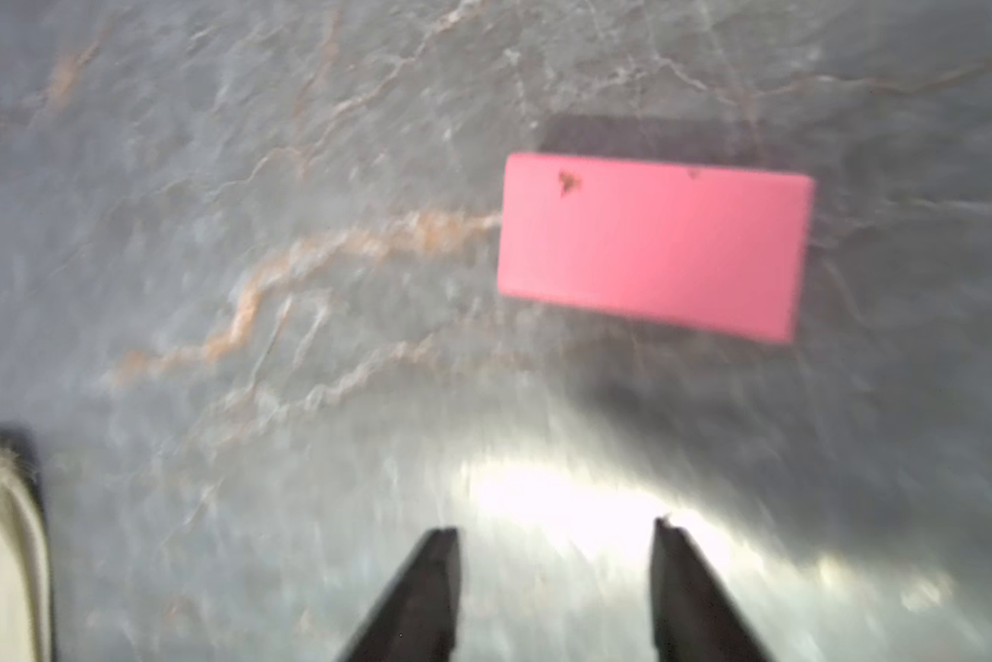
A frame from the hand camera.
Q1. How far is the fingertip position from the pink block in centimeters? No need to be exact.
A1. 6 cm

